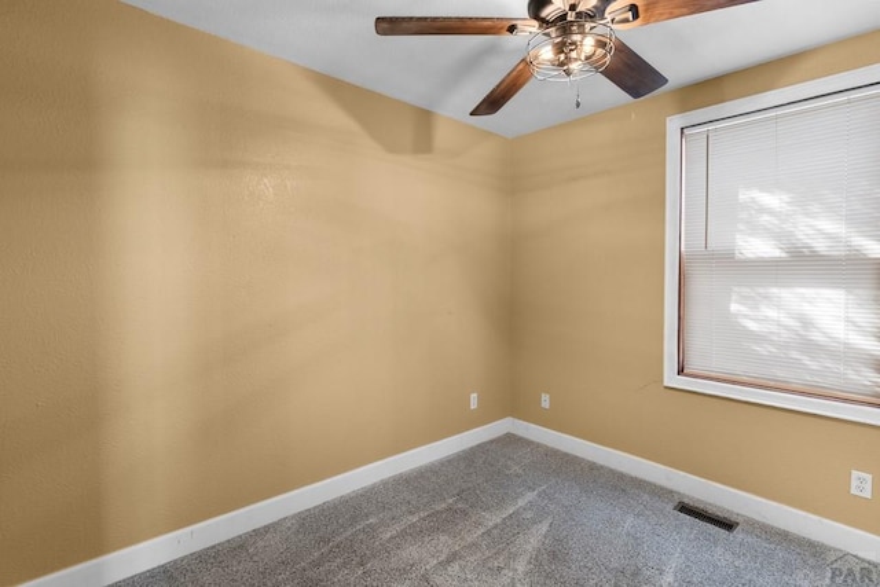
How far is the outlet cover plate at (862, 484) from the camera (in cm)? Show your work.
Edge pixels: (861, 471), (861, 497)
True size ~ 12.7 cm
Apparent size = 497 - 471 = 26 px
Focal length ~ 410 px
Depth = focal length * true size / apparent size = 410 * 12.7 / 26 = 200.3 cm
